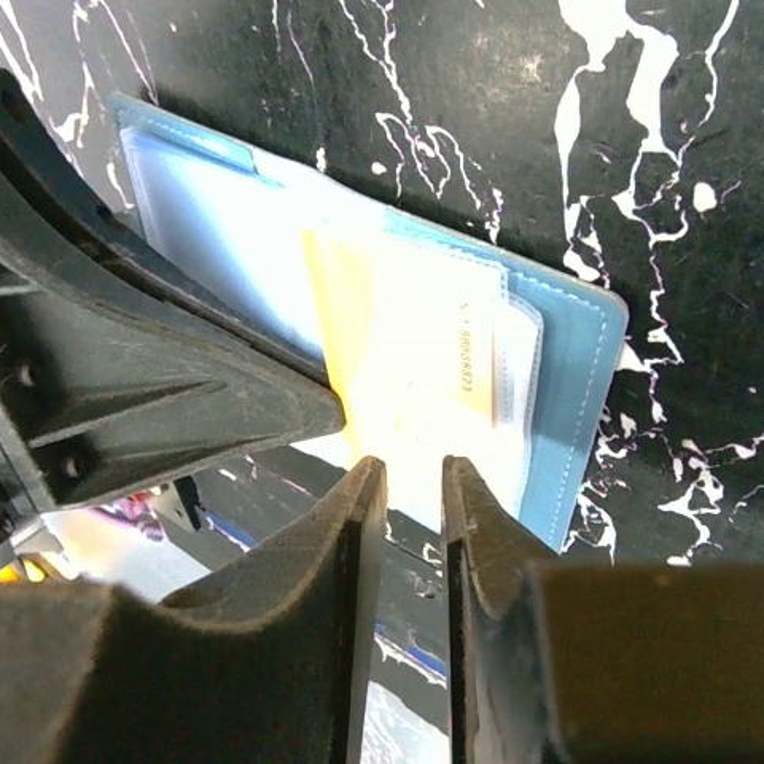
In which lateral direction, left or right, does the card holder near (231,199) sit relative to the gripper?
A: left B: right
A: left
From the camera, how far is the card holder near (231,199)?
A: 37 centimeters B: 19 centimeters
B: 19 centimeters
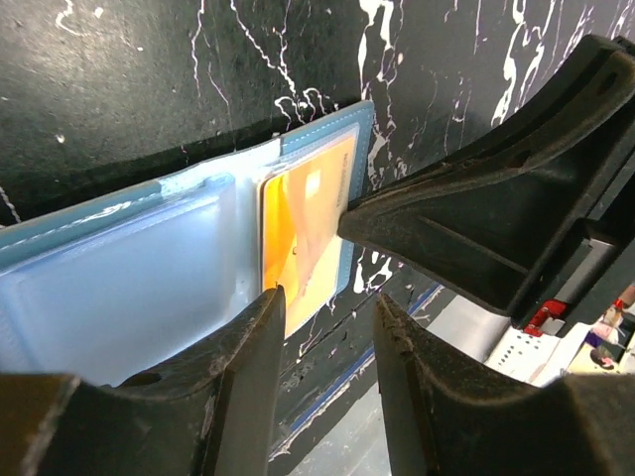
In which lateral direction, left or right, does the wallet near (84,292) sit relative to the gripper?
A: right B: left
B: left
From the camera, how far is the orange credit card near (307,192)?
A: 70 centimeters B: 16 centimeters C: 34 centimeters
B: 16 centimeters
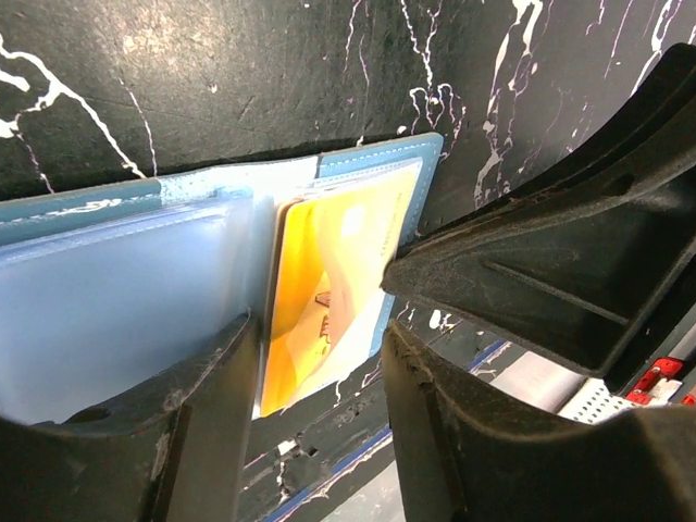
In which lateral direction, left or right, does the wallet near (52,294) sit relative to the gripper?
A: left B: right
A: left
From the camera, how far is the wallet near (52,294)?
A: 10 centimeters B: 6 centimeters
A: 10 centimeters
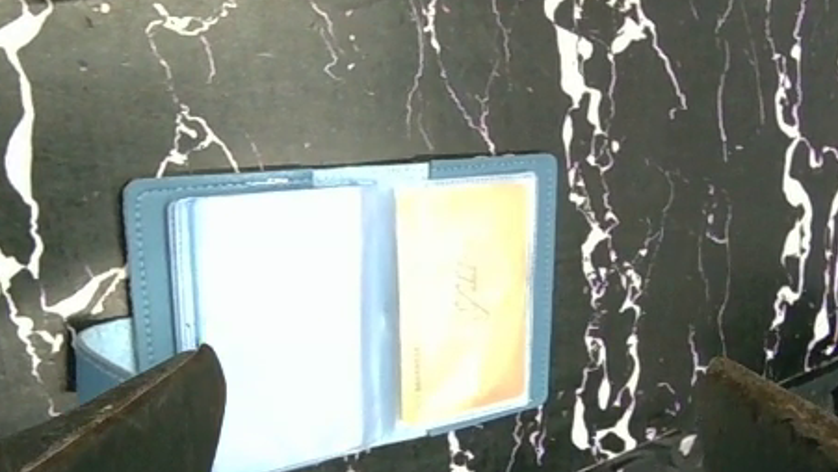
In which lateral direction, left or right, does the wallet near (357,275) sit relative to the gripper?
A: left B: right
A: left
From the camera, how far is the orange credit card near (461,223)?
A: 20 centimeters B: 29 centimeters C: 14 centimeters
B: 29 centimeters
